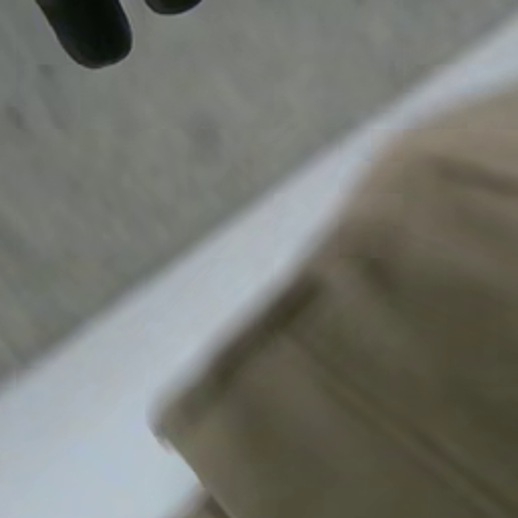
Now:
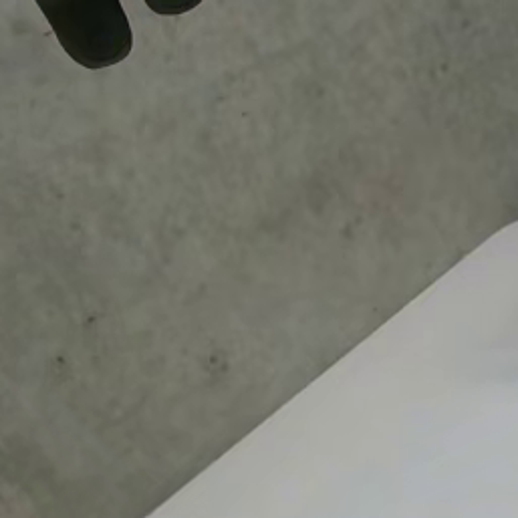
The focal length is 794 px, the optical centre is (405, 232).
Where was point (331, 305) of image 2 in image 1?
[340, 75]
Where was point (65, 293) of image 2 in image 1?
[16, 38]
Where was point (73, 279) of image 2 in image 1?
[25, 23]
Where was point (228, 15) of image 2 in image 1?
out of view
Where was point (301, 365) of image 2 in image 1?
[306, 141]
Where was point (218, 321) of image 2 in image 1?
[205, 84]
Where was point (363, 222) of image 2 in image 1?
out of view
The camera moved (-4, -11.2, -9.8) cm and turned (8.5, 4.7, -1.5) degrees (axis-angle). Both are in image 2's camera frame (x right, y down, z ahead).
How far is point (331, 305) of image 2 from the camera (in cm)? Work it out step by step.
In image 1: (340, 75)
Lens distortion: small
With the camera's turn undone = (340, 75) rotated by (-8.5, -4.7, 1.5) degrees = (278, 191)
Shift in y = 191 - 305 = -114 px
Pixels from centre = 191 - 232 = -41 px
Depth = (focal length × move down - pixels from centre × move ahead) / shift = (794 × (-11.2) - (-41) × (-9.8)) / (-114) = (-8892.8 - 401.8) / (-114) = -9294.6 / (-114) = 81.5 cm
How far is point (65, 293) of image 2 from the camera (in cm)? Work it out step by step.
In image 1: (16, 38)
Lens distortion: small
With the camera's turn undone = (16, 38) rotated by (-8.5, -4.7, 1.5) degrees = (-53, 143)
Shift in y = 143 - 293 = -150 px
Pixels from centre = 143 - 232 = -89 px
Depth = (focal length × move down - pixels from centre × move ahead) / shift = (794 × (-11.2) - (-89) × (-9.8)) / (-150) = (-8892.8 - 872.2) / (-150) = -9765 / (-150) = 65.1 cm
